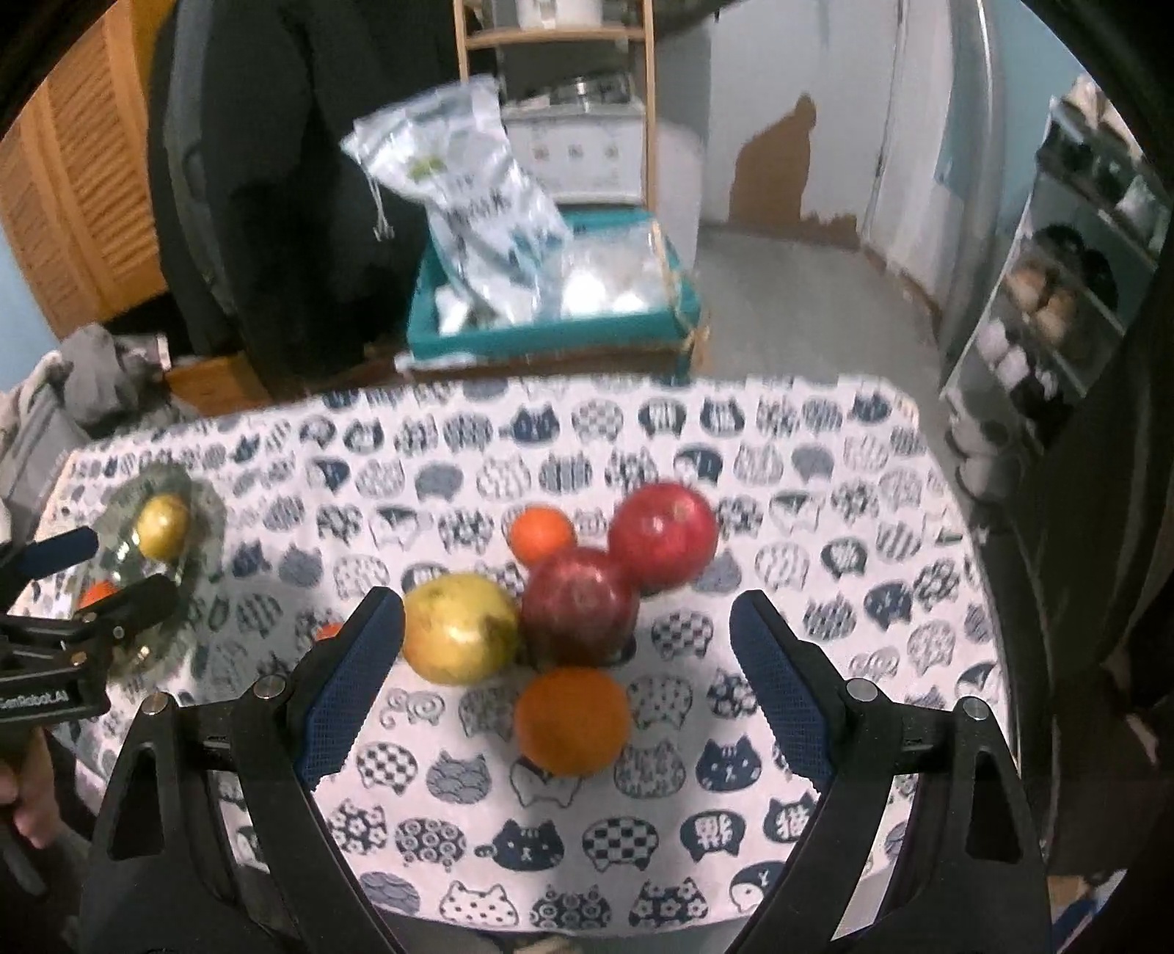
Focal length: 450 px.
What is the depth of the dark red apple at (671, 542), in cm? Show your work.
Real size ~ 6.5 cm
Endpoints: (631, 494), (698, 575)
Size in the image = sqrt((698 - 631)**2 + (575 - 494)**2) = 105 px
Distance = focal length * real size / size in the image = 450 * 6.5 / 105 = 27.9 cm
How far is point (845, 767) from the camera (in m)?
0.05
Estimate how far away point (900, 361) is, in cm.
97.5
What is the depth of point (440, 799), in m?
0.21
